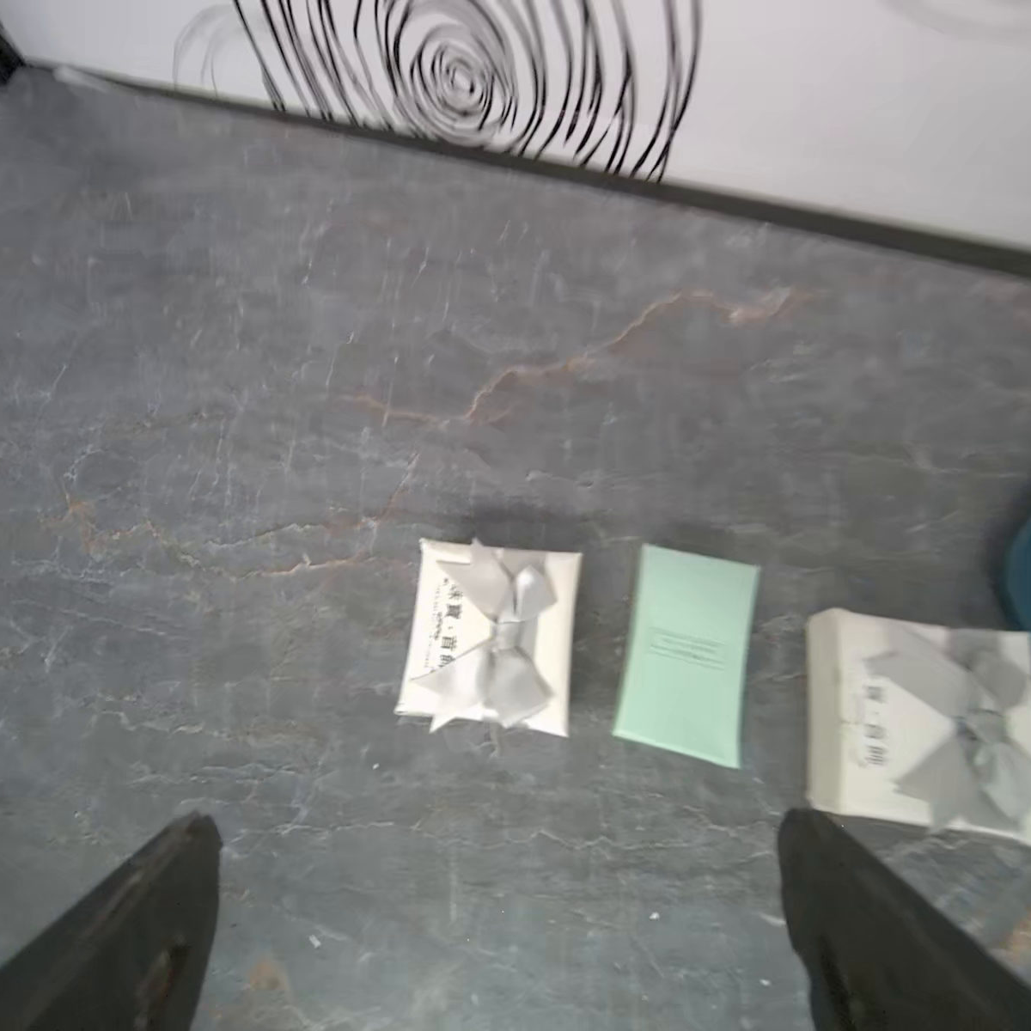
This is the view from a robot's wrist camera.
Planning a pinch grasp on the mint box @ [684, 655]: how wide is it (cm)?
5 centimeters
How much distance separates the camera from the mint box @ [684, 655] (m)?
0.25 meters
